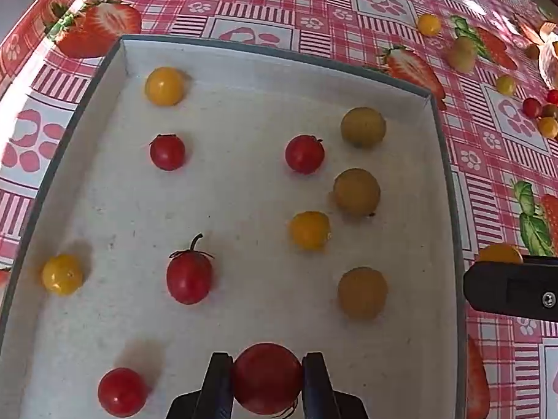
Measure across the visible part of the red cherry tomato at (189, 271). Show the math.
True size ≈ 2.5 cm
Edges: (189, 247), (189, 304)
Apparent size = 304 − 247 = 57 px
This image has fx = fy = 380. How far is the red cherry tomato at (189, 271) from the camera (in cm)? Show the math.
Distance from the camera = focal length × true size / apparent size = 380 × 2.5 / 57 = 16.7 cm
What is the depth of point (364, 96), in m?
0.23
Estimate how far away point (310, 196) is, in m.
0.21
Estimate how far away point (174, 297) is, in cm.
16.7
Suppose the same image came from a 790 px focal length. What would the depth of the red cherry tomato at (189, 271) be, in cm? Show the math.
Distance from the camera = focal length × true size / apparent size = 790 × 2.5 / 57 = 34.6 cm
